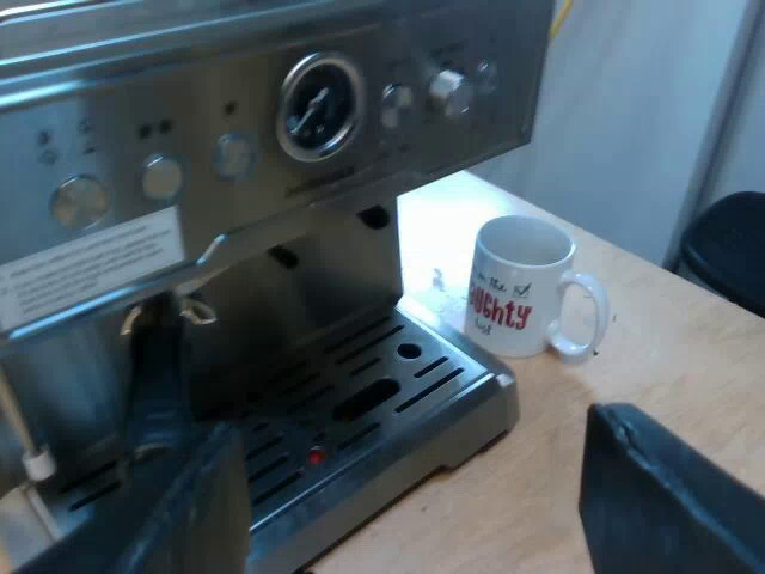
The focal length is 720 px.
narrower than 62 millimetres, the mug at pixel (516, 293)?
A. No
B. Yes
A
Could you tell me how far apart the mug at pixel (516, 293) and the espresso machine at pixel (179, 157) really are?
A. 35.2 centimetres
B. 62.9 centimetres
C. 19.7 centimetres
A
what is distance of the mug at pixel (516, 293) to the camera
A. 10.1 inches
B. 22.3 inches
B
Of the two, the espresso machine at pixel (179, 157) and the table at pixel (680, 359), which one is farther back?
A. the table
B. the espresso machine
A
